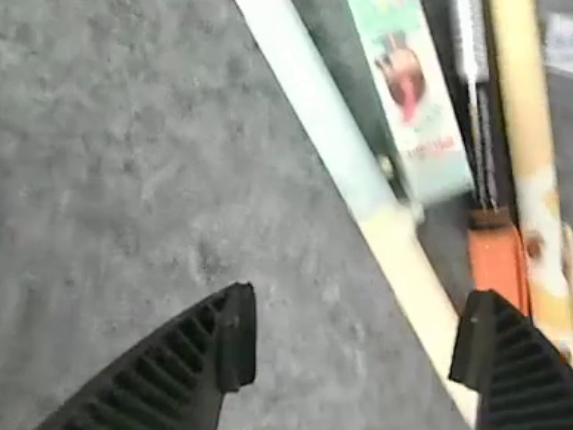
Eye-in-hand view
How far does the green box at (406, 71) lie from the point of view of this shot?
16 cm
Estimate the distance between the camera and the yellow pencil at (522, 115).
17 cm
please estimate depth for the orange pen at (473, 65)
16 cm
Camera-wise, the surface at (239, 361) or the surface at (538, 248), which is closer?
the surface at (239, 361)
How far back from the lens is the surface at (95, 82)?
17 cm
